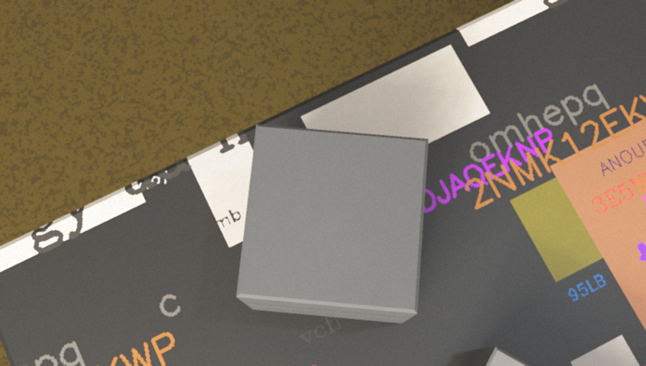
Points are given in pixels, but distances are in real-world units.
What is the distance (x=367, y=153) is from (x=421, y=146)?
16 mm

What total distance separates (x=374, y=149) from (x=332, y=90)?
0.207ft

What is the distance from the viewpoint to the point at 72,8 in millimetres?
1062

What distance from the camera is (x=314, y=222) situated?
0.220 metres

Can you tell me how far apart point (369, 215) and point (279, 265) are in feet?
0.094

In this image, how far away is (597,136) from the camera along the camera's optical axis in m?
0.277

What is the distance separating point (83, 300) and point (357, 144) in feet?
0.365

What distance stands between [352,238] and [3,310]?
0.417 feet

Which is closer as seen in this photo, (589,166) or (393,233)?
(393,233)

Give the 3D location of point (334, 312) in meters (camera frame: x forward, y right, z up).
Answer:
(0.240, 0.004, -0.039)

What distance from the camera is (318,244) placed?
0.219m

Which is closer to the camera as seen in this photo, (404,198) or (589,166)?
(404,198)

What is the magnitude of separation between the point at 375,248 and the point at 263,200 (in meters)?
0.034

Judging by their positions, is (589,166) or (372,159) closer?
(372,159)

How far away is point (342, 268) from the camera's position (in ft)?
0.713

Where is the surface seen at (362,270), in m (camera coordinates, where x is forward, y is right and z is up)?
(0.217, 0.011, -0.024)

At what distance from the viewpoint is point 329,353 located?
26.1cm

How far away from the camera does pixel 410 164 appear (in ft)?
0.735

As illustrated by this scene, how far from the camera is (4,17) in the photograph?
3.480 ft

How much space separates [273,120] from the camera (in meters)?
0.279

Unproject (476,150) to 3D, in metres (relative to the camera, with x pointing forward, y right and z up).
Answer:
(0.276, 0.054, 0.011)
